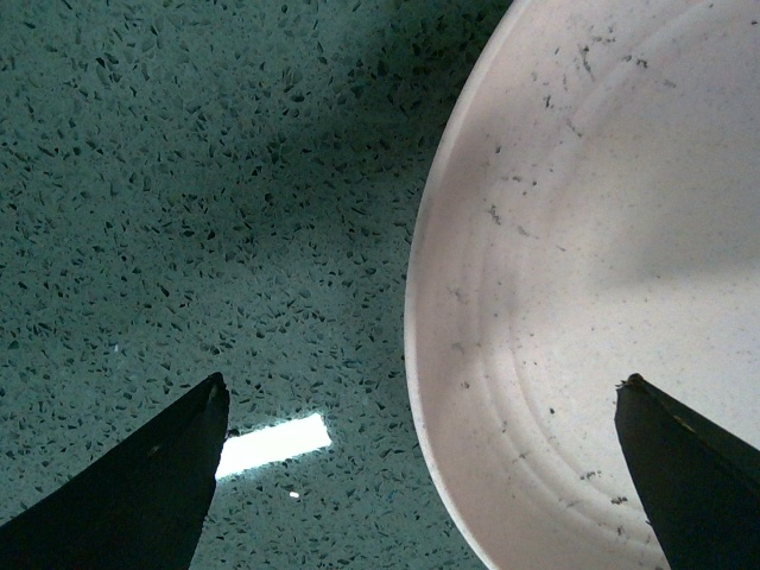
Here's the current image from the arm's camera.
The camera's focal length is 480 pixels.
Does the ray from the fingers go within 20mm of the cream-beige plate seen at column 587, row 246? (yes/no) Answer: No
